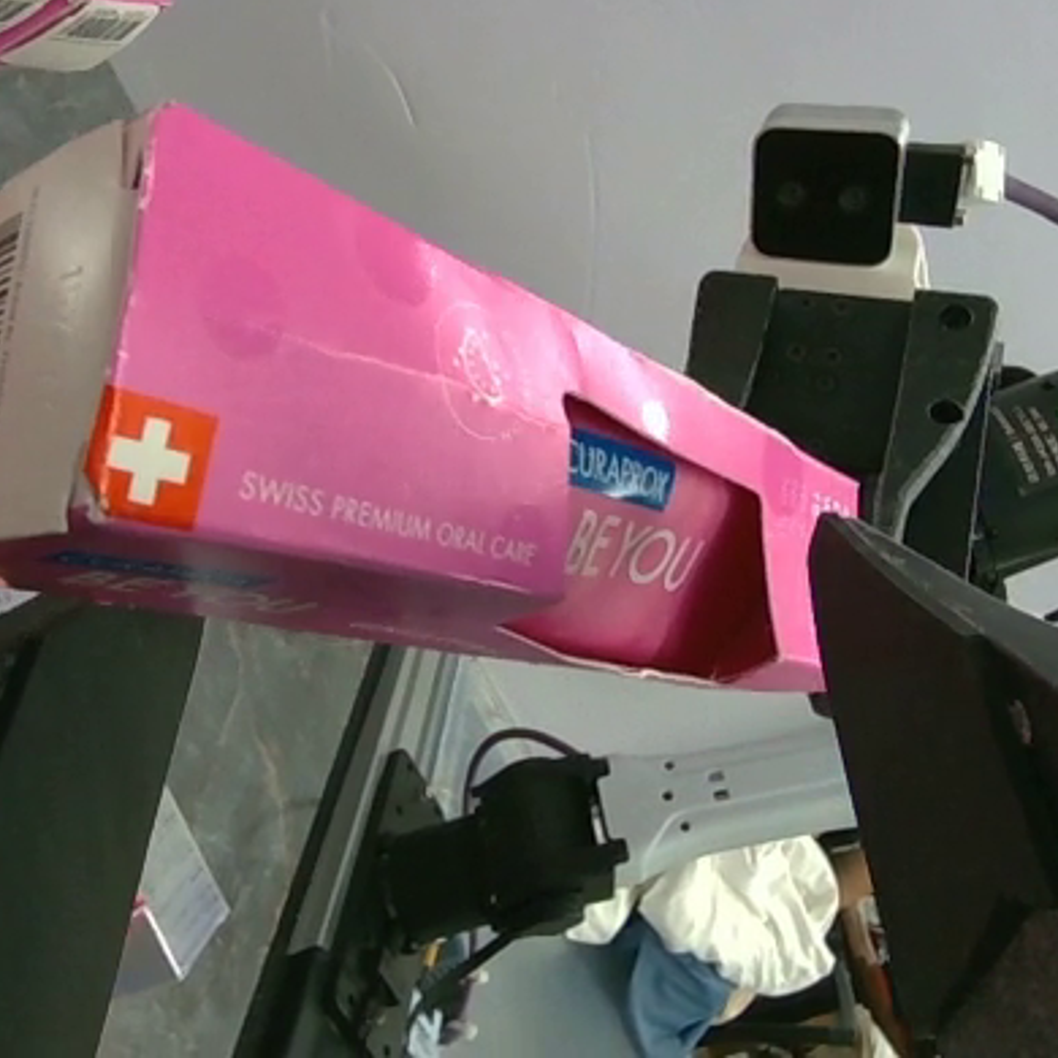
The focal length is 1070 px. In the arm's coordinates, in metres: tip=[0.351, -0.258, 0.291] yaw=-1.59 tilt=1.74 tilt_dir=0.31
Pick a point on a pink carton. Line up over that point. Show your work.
Pink carton: pixel (234, 400)
Going straight down, the gripper lands: left of the picture
Gap right in the picture ≈ -0.051 m, after correcting for the viewing angle (in raw pixels, the point is right of the landing spot)
Gap up in the picture ≈ -0.045 m
Picture right, in the arm's axes = (cos(yaw), sin(yaw)) = (cos(-1.59), sin(-1.59)) = (-0.019, -1.000)
Picture up, in the arm's axes = (-sin(yaw), cos(yaw)) = (1.000, -0.019)
Move = gap right × picture right + gap up × picture up = -0.051 × (-0.019, -1.000) + (-0.045) × (1.000, -0.019) = (-0.044, 0.052) m
Goal = tip + move = (0.351, -0.258) + (-0.044, 0.052) = (0.307, -0.206) m
Distance to move = √((-0.044)² + 0.052²) = 0.068 m
Lined up already (within 0.02 m)? 0.068 ≥ 0.02, so no
